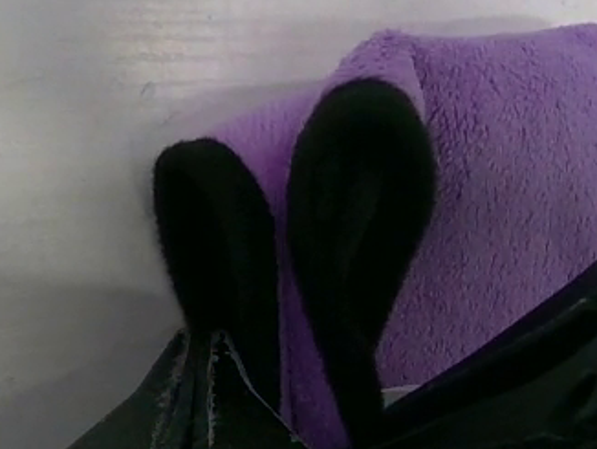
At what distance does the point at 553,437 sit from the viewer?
8.4 centimetres

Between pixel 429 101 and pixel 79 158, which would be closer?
pixel 79 158

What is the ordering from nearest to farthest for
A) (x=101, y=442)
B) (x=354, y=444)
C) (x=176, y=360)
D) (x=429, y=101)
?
(x=101, y=442), (x=176, y=360), (x=354, y=444), (x=429, y=101)

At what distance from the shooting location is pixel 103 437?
0.089 metres

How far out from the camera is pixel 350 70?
0.168m

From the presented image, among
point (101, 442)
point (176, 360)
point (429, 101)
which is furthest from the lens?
point (429, 101)

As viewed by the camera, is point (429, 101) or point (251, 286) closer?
point (251, 286)

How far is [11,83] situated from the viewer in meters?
0.130

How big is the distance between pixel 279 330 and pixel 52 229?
49 mm

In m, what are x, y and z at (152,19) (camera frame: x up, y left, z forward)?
(0.043, 0.031, 0.147)

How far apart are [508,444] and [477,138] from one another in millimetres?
99

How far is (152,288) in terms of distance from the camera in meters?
0.148

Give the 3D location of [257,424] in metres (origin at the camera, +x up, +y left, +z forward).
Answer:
(-0.026, 0.006, 0.094)

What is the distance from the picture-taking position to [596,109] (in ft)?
0.650

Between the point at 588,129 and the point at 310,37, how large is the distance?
0.267 ft

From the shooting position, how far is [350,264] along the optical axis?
142mm

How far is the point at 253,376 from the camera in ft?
0.453

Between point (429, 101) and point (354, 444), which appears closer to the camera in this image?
point (354, 444)

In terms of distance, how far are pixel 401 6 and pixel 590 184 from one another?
0.070 meters

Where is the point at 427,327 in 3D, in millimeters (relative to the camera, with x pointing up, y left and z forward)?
(-25, -31, 177)

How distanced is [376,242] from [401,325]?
1.45 inches

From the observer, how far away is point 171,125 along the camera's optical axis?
150 mm

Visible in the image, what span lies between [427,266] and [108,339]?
7.8 cm
